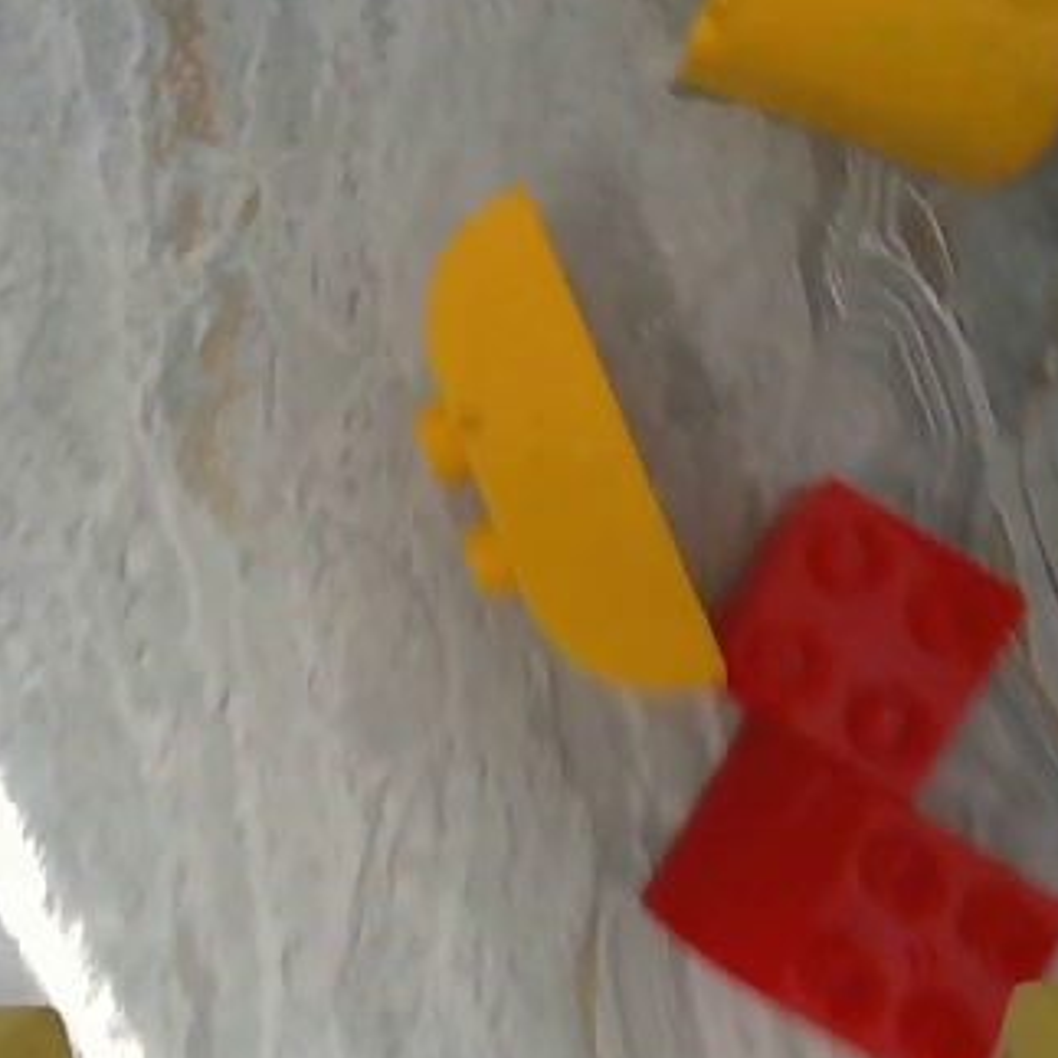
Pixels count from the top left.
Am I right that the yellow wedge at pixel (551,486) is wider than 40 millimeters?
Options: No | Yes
No

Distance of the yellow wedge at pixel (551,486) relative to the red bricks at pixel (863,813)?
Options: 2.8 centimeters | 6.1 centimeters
6.1 centimeters

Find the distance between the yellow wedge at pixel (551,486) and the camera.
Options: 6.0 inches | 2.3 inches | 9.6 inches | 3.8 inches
6.0 inches

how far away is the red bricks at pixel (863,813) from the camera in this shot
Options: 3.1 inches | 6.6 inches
6.6 inches

